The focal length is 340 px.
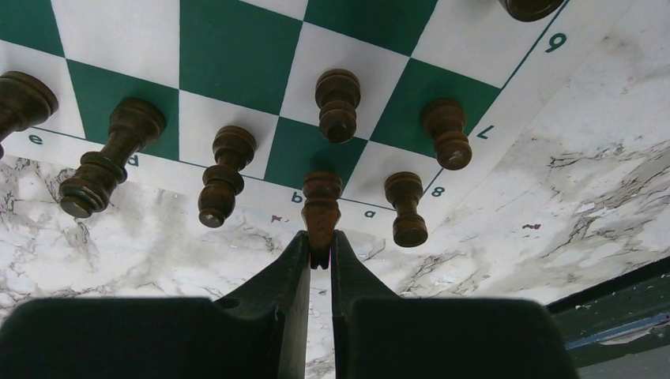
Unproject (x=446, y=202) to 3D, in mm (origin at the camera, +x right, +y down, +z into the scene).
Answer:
(53, 4, 168)

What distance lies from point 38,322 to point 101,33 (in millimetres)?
111

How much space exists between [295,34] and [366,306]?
0.325 ft

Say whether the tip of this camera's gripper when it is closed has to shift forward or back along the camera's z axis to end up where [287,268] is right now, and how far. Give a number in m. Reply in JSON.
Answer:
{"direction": "back", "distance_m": 0.052}

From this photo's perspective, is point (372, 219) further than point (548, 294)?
No

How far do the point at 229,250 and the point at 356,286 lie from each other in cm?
13.7

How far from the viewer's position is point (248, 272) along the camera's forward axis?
22.0 centimetres

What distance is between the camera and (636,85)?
0.123 metres

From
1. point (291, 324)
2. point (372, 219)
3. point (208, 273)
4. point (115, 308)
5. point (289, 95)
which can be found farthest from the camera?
point (208, 273)

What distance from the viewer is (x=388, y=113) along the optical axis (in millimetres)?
131

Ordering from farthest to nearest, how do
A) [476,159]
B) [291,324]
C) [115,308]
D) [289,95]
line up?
[476,159], [289,95], [291,324], [115,308]

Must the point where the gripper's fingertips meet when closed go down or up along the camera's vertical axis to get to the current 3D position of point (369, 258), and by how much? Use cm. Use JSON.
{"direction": "down", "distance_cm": 2.1}

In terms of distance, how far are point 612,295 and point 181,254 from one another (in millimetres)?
298

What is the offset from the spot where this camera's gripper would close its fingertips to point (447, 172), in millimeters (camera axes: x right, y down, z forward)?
(56, -28, 4)

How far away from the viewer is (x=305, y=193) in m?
0.143

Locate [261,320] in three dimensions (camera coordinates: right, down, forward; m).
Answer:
(-0.011, 0.017, 0.047)

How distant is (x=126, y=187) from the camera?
6.43 inches

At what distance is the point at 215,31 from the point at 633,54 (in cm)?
13.9

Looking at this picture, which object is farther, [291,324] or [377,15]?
[377,15]

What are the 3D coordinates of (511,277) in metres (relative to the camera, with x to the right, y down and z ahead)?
(0.114, 0.055, 0.223)

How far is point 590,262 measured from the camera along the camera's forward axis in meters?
0.209

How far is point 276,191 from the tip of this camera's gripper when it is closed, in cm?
3.3

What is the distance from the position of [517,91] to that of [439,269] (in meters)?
0.126

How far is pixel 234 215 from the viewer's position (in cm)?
17.8

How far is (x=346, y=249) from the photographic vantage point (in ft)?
0.382

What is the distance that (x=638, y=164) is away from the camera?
0.495ft

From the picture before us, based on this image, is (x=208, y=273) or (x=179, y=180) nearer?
(x=179, y=180)
